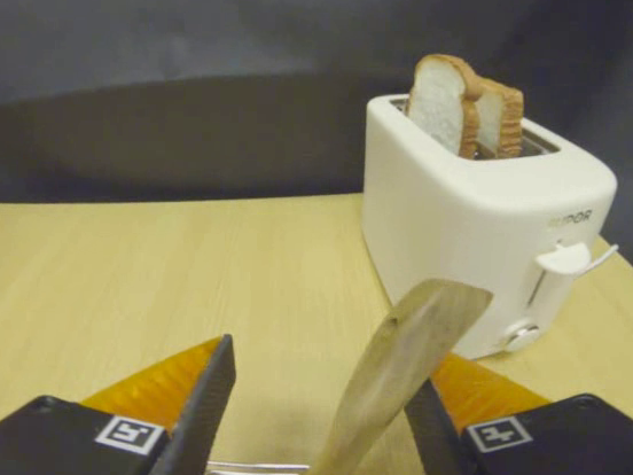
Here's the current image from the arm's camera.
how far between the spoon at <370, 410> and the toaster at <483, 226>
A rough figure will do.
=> Best guess: 11cm.
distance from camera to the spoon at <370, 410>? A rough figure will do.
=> About 11cm from the camera.
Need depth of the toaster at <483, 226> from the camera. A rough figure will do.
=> Its depth is about 17cm.
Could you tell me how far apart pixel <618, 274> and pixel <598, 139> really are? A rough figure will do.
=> I'd say 21cm.
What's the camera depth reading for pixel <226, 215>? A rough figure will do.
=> It's 43cm away.
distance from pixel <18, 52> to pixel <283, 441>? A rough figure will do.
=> roughly 60cm
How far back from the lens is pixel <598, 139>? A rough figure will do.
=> It's about 37cm away.
